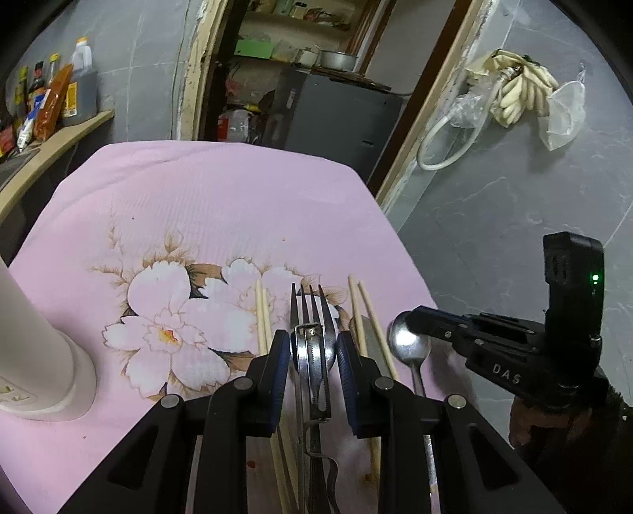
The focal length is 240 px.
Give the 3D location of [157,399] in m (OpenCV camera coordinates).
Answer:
(-0.091, 0.073, 0.108)

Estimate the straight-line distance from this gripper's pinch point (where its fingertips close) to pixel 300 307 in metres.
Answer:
0.057

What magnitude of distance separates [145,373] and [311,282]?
0.150 meters

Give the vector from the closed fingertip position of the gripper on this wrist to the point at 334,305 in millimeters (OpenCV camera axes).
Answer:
(18, -10, 71)

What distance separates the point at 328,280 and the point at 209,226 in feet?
0.400

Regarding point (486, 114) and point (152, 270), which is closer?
point (152, 270)

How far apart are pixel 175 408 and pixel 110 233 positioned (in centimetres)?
19.2

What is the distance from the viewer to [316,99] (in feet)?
2.638

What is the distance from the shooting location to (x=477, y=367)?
0.385 ft

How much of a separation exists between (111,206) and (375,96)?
3.586 feet

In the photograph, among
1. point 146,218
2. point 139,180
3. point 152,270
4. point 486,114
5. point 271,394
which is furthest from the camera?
point 486,114

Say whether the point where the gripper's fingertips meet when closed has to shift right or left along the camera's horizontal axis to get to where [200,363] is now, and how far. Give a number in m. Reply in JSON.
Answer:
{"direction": "left", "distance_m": 0.069}

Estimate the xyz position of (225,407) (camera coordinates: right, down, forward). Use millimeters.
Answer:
(-27, 41, 64)

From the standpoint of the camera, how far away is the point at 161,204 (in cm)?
20.6

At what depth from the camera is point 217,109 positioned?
1.057 meters

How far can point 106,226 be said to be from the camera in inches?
6.49

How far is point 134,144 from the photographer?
26.6 centimetres

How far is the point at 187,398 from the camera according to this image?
0.115 m

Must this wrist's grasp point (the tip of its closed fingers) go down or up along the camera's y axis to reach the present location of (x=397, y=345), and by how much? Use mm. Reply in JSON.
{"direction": "down", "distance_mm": 23}

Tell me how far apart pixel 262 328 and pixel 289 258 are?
0.077 m

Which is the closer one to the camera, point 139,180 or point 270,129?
point 139,180

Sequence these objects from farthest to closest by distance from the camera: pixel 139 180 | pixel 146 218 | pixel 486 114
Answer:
1. pixel 486 114
2. pixel 139 180
3. pixel 146 218

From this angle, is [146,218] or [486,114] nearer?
[146,218]

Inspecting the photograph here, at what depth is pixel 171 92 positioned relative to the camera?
0.408 meters

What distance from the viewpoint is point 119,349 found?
0.118 meters

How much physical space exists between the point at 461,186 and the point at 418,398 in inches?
31.83

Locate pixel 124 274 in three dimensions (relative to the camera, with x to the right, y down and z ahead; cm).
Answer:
(-14.8, -0.1, 14.9)
